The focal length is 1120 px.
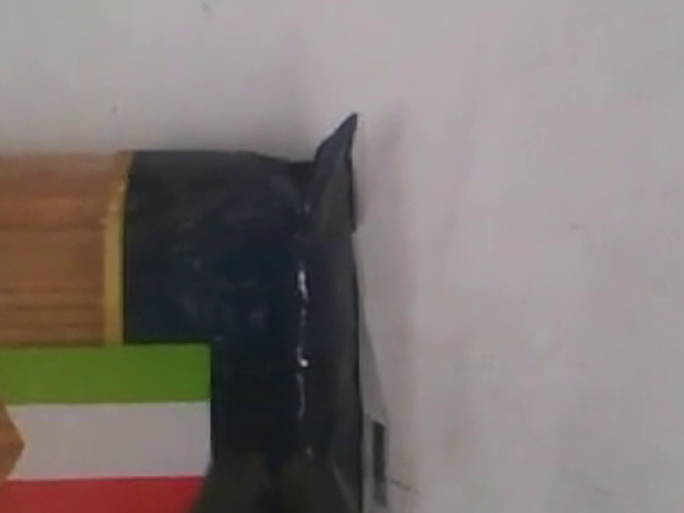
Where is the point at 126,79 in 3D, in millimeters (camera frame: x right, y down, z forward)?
(-37, -31, 194)

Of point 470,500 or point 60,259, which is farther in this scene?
point 470,500

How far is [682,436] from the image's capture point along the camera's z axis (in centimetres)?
19.8

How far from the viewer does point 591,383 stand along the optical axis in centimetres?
19.7

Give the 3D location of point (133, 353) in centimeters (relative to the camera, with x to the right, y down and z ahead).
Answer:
(-3.2, 1.5, 17.0)

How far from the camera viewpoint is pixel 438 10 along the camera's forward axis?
0.635 feet

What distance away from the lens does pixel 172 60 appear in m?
0.194

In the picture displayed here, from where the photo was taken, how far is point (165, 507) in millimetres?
172

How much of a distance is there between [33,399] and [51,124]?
52mm

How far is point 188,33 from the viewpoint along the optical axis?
194mm

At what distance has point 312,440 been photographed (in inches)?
6.89

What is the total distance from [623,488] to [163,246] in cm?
9.0

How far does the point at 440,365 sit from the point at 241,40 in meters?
0.066

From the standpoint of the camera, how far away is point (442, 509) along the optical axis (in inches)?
7.81

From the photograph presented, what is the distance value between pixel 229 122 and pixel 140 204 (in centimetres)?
2.9

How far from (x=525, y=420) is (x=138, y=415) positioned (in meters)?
0.068

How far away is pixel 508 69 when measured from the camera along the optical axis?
0.637 ft

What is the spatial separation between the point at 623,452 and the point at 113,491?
0.087 meters

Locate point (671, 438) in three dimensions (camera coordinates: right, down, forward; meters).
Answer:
(0.056, 0.031, 0.198)
